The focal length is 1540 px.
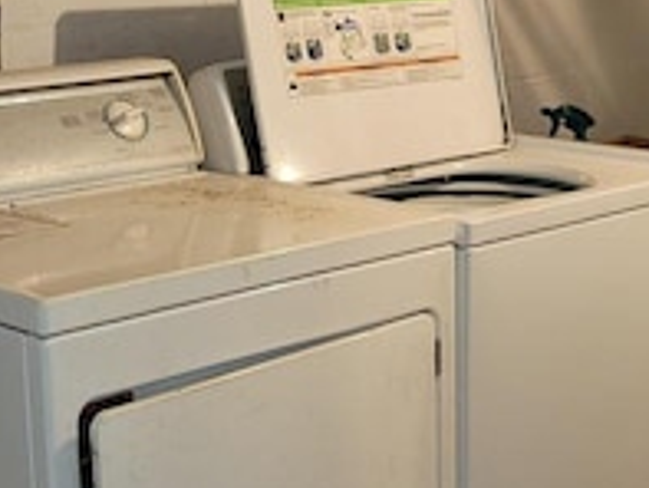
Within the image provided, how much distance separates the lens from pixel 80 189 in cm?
224

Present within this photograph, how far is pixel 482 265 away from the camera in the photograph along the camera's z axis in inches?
82.5

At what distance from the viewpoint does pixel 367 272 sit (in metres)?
1.95

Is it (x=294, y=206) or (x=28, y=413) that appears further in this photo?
(x=294, y=206)

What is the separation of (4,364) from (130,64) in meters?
0.81

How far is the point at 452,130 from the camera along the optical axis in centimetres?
261

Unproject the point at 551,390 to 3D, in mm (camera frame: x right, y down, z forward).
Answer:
(332, 214, 2238)

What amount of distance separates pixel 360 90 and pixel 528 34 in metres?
1.04

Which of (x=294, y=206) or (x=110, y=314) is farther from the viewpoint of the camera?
(x=294, y=206)

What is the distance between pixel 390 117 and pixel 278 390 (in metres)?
0.80

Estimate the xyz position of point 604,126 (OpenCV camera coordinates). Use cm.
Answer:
(67, -28, 369)

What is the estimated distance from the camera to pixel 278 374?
1.83 meters

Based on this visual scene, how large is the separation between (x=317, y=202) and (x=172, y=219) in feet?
0.73

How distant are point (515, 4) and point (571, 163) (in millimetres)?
914

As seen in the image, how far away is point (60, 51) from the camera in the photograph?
8.35 ft

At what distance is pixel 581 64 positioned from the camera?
358cm

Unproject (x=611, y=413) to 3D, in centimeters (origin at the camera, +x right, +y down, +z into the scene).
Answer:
(44, 26, 235)

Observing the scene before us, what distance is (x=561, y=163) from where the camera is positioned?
101 inches

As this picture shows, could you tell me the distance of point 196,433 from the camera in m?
1.75

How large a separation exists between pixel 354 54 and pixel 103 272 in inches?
34.2
